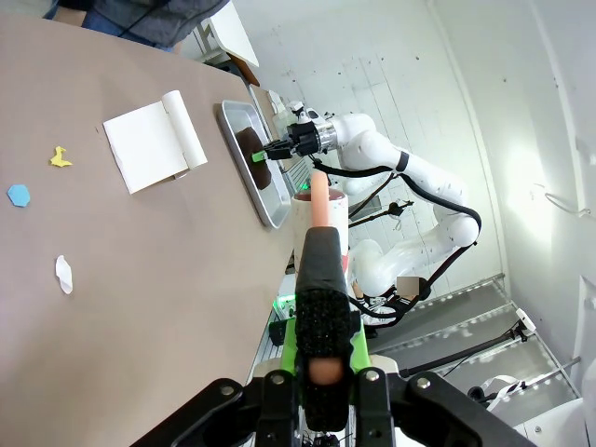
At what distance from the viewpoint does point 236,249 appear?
649 millimetres

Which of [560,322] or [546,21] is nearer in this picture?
[546,21]

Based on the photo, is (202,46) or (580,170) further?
(580,170)

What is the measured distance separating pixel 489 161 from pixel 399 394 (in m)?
3.973

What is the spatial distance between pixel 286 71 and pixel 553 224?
3.126 m

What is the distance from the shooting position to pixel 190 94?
65.8cm

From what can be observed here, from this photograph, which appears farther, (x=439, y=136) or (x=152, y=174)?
(x=439, y=136)

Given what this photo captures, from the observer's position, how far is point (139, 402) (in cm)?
28.5

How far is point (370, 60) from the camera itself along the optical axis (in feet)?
11.007

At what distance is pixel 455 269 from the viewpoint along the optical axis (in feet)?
13.008

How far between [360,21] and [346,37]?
251 mm

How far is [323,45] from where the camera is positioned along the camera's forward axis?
336.8 cm

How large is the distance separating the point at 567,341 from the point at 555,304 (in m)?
0.386

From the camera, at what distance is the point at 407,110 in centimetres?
346.5

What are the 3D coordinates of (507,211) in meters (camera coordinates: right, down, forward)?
(2.307, -0.183, 3.253)

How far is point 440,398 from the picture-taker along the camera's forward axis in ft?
0.274

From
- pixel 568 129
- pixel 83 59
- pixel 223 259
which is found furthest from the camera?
pixel 568 129

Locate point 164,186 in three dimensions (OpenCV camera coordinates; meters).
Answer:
(-0.199, -0.062, 0.474)

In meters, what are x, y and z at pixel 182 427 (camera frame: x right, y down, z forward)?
(-0.030, 0.053, 0.075)

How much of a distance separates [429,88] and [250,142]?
3181mm

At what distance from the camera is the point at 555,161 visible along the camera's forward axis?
1.988 metres

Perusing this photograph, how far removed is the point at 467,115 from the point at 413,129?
68.0 centimetres

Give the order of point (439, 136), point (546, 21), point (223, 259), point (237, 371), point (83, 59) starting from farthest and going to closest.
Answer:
point (439, 136), point (546, 21), point (223, 259), point (237, 371), point (83, 59)
